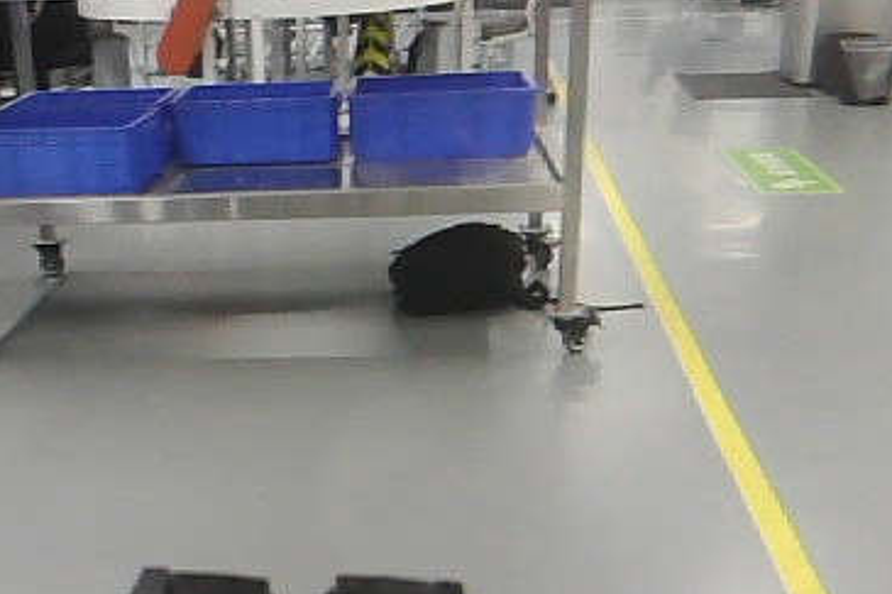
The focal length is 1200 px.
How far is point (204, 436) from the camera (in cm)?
235.0
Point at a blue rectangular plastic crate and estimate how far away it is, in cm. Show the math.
Pixel: (287, 118)
Edges: (177, 126), (336, 121)
Apparent span = sqrt((336 - 177)^2 + (126 - 121)^2) = 159 px
Actual span: about 38.5 cm
Depth = focal length * actual span / apparent span = 1200 * 38.5 / 159 = 290.6 cm
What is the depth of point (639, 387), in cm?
251.5
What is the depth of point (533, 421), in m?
2.373
